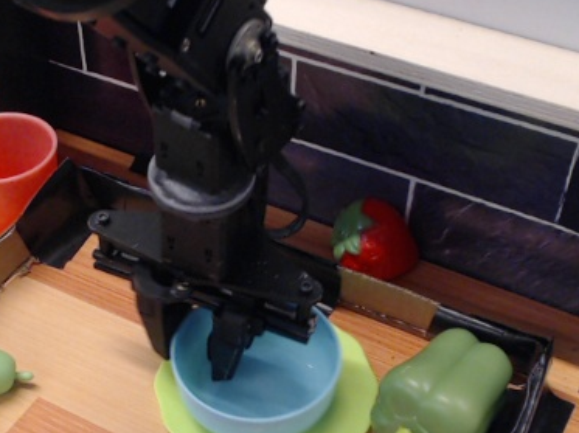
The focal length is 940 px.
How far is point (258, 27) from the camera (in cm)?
29.9
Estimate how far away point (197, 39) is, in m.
0.28
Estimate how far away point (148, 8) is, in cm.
25.9
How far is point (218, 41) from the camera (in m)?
0.28
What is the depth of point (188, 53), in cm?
27.5
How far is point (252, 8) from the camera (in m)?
0.29
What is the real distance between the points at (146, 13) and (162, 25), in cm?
1.0
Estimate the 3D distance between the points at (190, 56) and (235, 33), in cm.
2.1
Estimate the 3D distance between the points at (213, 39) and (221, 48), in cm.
0.6
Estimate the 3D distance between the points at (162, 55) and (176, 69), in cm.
1.5
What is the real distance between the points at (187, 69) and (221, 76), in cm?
2.0
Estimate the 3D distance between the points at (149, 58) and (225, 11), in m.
0.03
